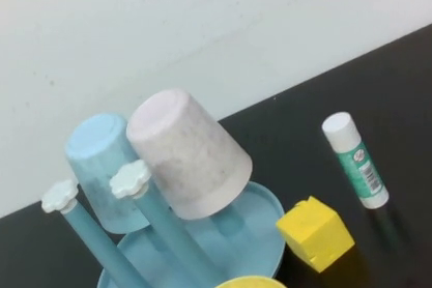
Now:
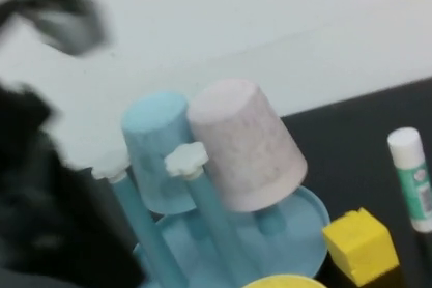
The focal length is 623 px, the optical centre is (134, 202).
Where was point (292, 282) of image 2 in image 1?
[249, 283]
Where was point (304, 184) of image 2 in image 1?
[253, 180]
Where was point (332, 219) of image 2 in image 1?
[285, 210]
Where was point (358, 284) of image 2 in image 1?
[319, 270]
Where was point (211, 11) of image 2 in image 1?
[139, 26]
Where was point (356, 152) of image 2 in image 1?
[300, 141]
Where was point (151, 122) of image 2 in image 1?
[92, 146]
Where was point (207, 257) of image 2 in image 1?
[173, 268]
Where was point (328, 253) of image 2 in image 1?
[286, 244]
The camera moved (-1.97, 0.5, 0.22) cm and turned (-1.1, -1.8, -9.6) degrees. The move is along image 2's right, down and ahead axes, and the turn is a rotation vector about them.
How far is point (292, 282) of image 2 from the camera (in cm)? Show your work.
Same point in image 1: (249, 283)
Lens distortion: small
Corrected for the turn = (249, 283) rotated by (1.1, 1.8, 9.6) degrees = (255, 291)
Shift in x = 255 - 292 = -37 px
Pixels from centre = 255 - 134 = 121 px
Depth = (focal length * move right - pixels from centre * move ahead) / shift = (623 * (-1.97) - 121 * 0.22) / (-37) = (-1227.31 - 26.62) / (-37) = -1253.93 / (-37) = 33.9 cm
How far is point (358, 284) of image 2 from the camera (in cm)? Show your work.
Same point in image 1: (319, 270)
Lens distortion: small
Corrected for the turn = (319, 270) rotated by (1.1, 1.8, 9.6) degrees = (327, 290)
Shift in x = 327 - 358 = -31 px
Pixels from centre = 327 - 134 = 193 px
Depth = (focal length * move right - pixels from centre * move ahead) / shift = (623 * (-1.97) - 193 * 0.22) / (-31) = (-1227.31 - 42.46) / (-31) = -1269.77 / (-31) = 41.0 cm
